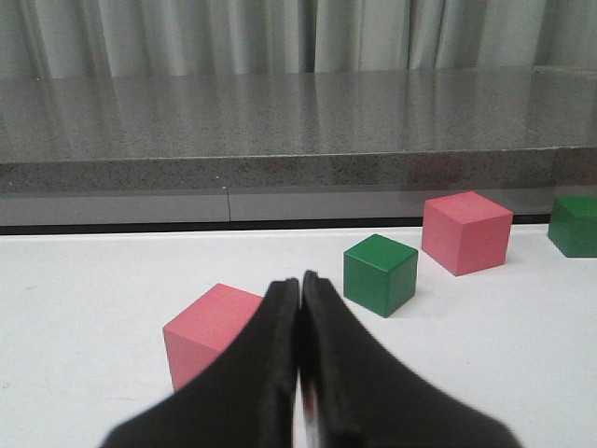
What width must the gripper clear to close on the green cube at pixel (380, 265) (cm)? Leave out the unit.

7.1

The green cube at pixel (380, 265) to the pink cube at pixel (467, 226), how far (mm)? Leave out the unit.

106

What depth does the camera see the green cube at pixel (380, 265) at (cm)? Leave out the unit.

39.3

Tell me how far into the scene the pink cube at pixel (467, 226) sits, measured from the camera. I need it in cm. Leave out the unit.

43.9

